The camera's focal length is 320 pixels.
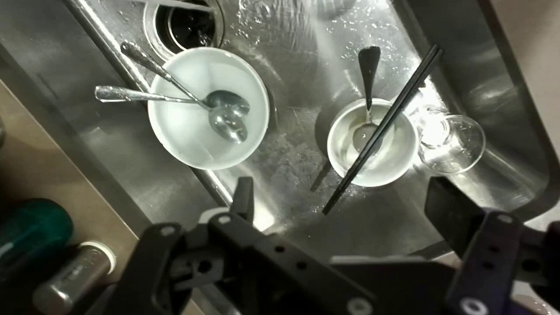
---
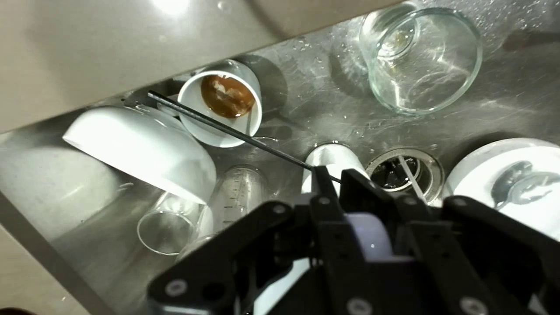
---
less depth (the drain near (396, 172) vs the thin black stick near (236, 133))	The thin black stick
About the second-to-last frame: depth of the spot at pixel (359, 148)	46.2cm
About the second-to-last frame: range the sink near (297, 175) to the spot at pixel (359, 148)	10.9cm
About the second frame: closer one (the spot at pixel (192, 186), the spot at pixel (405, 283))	The spot at pixel (405, 283)
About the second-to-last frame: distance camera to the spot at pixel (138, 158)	43.8cm
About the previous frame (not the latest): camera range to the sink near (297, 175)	51.2cm
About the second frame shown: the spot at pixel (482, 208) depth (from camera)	12.1cm
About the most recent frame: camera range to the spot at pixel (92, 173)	39.6cm
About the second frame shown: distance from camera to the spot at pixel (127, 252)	42.1cm
